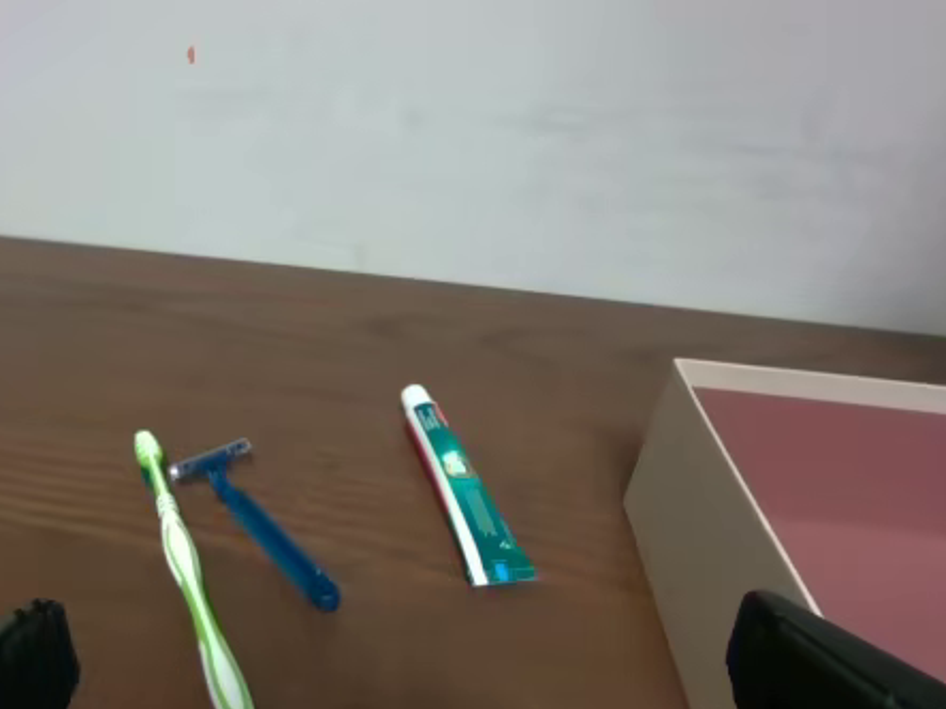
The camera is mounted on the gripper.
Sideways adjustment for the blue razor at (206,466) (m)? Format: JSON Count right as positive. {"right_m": -0.095}
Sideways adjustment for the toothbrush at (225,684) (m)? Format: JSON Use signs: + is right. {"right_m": -0.058}
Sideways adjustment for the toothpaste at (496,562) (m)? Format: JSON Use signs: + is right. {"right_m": 0.052}
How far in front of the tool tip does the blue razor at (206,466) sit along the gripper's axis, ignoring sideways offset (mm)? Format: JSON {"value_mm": 241}
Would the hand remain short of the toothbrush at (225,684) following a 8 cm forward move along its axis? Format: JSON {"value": true}
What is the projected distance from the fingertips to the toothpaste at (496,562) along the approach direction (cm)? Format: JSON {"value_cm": 18.2}
